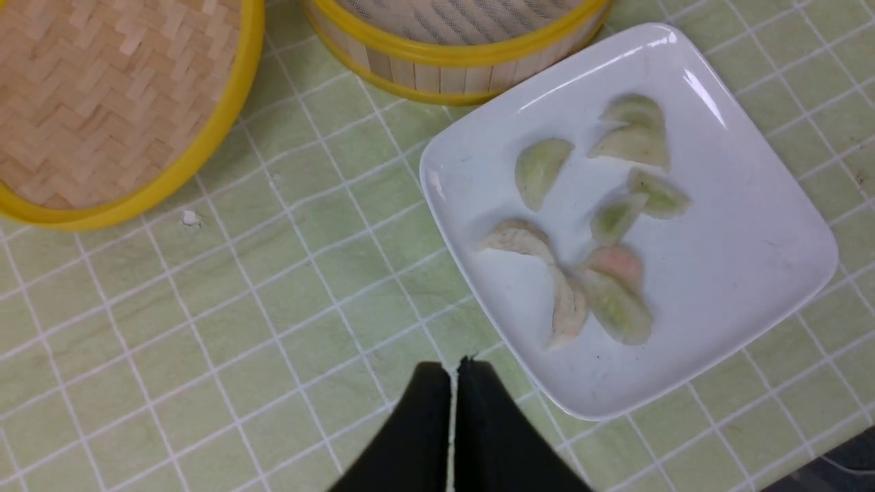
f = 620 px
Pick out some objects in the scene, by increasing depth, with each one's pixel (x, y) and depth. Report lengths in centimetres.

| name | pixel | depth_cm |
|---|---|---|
| bamboo steamer basket | [443, 52] | 40.8 |
| white dumpling | [621, 313] | 41.4 |
| white dumpling | [520, 236] | 42.8 |
| white dumpling | [571, 311] | 42.9 |
| white dumpling | [610, 223] | 43.6 |
| white dumpling | [538, 167] | 44.4 |
| white dumpling | [664, 201] | 44.4 |
| white square plate | [752, 248] | 44.6 |
| bamboo steamer basket | [108, 108] | 45.7 |

